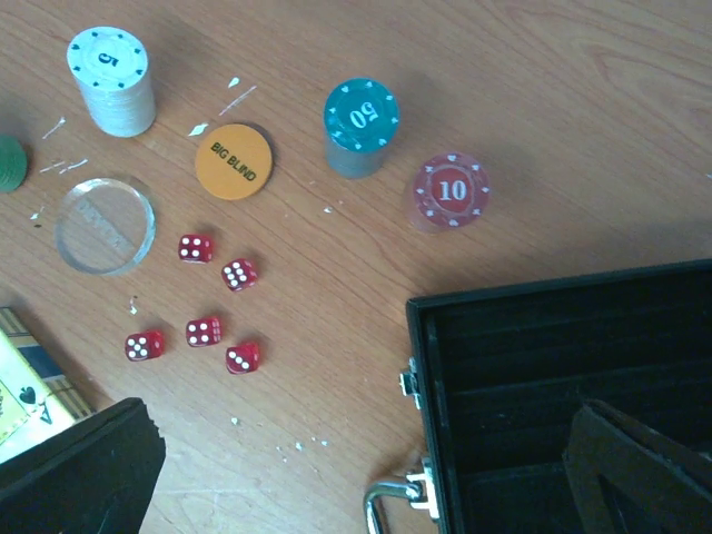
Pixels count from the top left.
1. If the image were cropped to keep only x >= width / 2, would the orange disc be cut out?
yes
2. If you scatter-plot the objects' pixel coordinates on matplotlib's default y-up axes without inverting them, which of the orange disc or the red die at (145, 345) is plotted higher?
the red die
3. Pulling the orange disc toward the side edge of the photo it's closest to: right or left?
left
